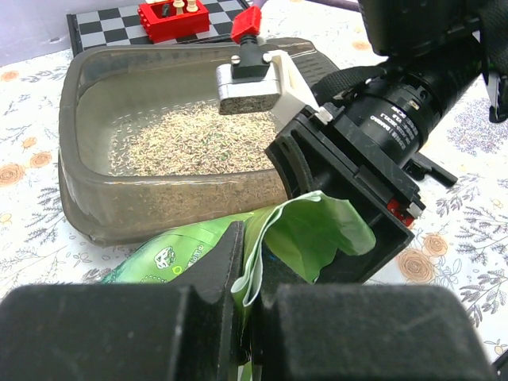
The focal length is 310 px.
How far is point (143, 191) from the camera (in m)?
0.261
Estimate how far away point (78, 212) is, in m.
0.280
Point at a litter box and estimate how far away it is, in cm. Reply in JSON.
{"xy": [117, 86], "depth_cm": 41.8}
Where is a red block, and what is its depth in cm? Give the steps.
Position in the image: (161, 29)
Edges: (141, 24), (208, 15)
Apparent size = √((208 - 141)² + (24 - 15)²) = 68 px
Real size ≈ 10.9 cm
Depth = focal length × real size / apparent size = 310 × 10.9 / 68 = 49.7 cm
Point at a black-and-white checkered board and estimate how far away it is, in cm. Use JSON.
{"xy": [112, 27], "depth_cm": 51.5}
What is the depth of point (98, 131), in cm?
41.3
